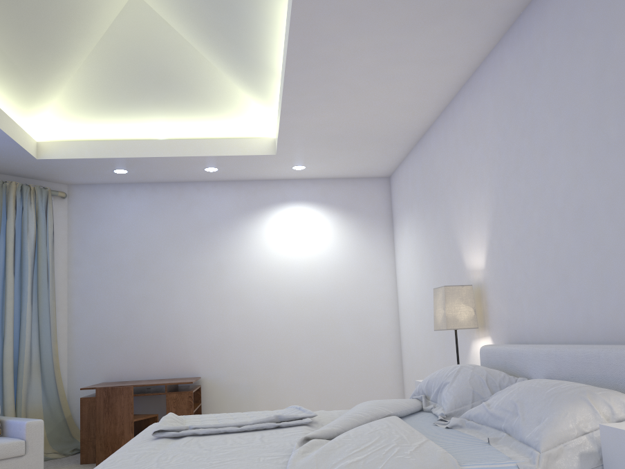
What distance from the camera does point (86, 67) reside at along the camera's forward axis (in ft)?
15.9

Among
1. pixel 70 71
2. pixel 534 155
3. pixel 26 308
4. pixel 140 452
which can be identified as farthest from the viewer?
pixel 26 308

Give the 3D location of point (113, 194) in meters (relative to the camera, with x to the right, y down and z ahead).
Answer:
(-1.93, -0.39, 6.00)

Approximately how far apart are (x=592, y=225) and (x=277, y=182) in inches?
156

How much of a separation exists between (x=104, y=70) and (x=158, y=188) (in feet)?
4.72

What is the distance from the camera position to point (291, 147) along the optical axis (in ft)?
17.0

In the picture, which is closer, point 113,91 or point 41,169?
point 113,91

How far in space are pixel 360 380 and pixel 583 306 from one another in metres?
3.51

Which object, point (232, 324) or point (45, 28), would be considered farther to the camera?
point (232, 324)

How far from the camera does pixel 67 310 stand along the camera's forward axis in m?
5.77

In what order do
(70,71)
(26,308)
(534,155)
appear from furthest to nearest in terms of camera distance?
1. (26,308)
2. (70,71)
3. (534,155)

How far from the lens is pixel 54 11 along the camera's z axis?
13.5ft

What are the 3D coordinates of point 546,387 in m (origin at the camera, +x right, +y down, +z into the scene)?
(0.82, 0.53, 2.11)

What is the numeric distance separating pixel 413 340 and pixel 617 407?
12.0 feet

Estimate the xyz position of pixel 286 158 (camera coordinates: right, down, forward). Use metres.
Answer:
(-0.23, -0.68, 5.47)

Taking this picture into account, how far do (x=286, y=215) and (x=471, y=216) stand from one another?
2511 mm

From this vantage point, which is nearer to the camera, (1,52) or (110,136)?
(1,52)

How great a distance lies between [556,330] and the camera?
2881 millimetres

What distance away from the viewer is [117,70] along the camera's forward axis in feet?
16.0

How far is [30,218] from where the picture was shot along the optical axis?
5.54 m

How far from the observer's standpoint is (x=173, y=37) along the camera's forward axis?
4722mm

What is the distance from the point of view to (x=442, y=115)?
14.9ft

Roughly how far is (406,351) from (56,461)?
3.21m
